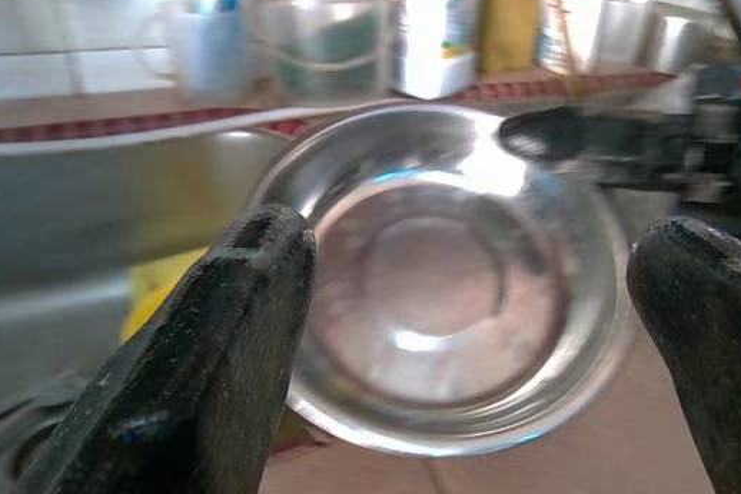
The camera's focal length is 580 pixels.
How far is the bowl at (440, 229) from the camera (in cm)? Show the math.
Physical size ≈ 12.7 cm
Endpoints: (418, 104), (480, 451)
Size in pixels = √((480 - 418)² + (451 - 104)²) = 352 px
Distance = focal length × physical size / size in pixels = 580 × 12.7 / 352 = 20.9 cm
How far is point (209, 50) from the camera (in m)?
0.47
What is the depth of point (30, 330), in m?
0.46
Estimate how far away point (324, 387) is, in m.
0.19
